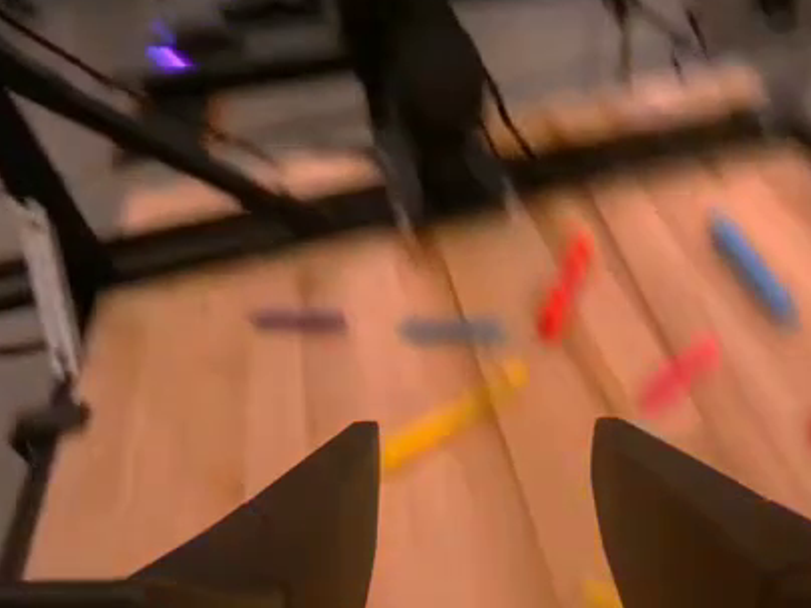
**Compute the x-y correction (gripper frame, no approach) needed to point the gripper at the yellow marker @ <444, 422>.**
right by 0.001 m; down by 0.166 m

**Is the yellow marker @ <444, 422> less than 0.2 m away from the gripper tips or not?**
no

